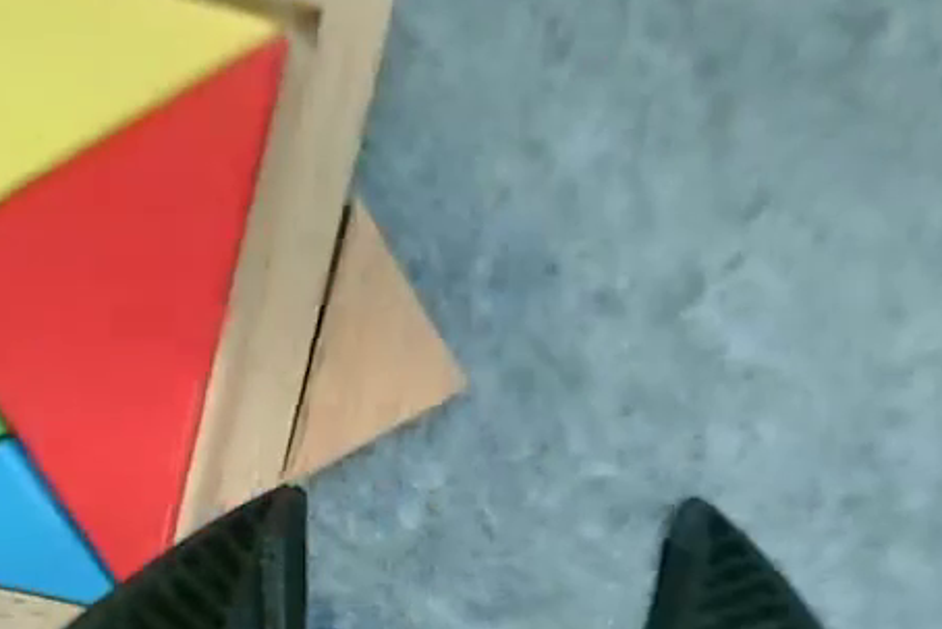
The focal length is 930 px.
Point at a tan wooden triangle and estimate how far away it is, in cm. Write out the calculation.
Location: (378, 353)
Edge pixels: (318, 341), (463, 377)
Size in the image = sqrt((463 - 318)^2 + (377 - 341)^2) = 149 px
Physical size ≈ 2.3 cm
Depth = focal length * physical size / size in the image = 930 * 2.3 / 149 = 14.4 cm
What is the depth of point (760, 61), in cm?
14.5
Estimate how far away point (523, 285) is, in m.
0.151
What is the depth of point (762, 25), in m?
0.145
